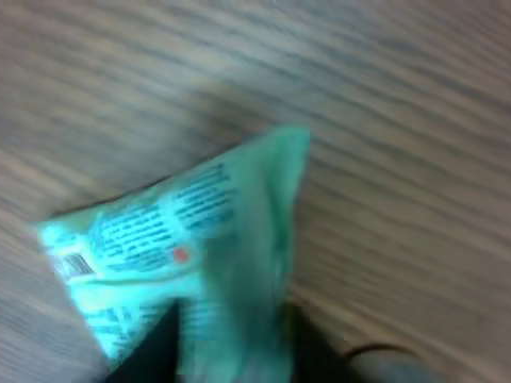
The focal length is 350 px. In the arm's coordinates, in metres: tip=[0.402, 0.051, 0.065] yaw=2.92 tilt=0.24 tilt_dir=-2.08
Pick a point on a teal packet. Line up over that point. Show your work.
Teal packet: at (188, 240)
Where the gripper would land: (229, 237)
Offset right in the picture ≈ -0.018 m
Offset up in the picture ≈ -0.001 m
Picture right, in the arm's axes = (cos(yaw), sin(yaw)) = (cos(2.92), sin(2.92)) = (-0.976, 0.220)
Picture up, in the arm's axes = (-sin(yaw), cos(yaw)) = (-0.220, -0.976)
Move = offset right * picture right + offset up * picture up = -0.018 * (-0.976, 0.220) + (-0.001) * (-0.220, -0.976) = (0.018, -0.003) m
New position = tip + move = (0.402, 0.051) + (0.018, -0.003) = (0.420, 0.048) m
Distance to move = sqrt(0.018^2 + (-0.003)^2) = 0.018 m
Already lined up (within 0.02 m)? 0.018 < 0.02, so yes
